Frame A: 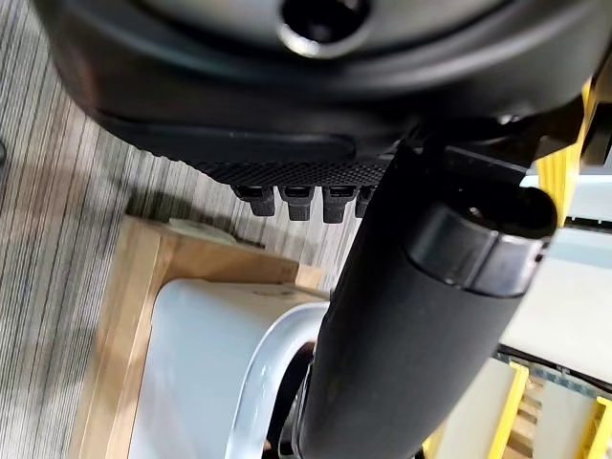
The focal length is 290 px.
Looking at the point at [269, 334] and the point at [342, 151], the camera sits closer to the point at [342, 151].
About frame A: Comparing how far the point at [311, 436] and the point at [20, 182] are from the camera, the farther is the point at [20, 182].
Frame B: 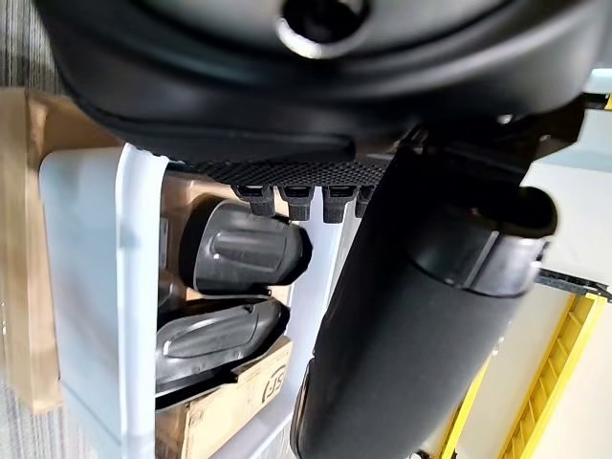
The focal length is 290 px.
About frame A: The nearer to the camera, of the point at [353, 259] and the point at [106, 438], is the point at [353, 259].
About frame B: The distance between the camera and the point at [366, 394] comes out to 2.6in.
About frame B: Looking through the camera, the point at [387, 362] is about 2.5in away.
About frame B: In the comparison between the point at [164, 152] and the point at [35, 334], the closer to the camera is the point at [164, 152].
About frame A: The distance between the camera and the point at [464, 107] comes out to 1.9in.
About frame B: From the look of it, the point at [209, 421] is 18.6in from the camera.
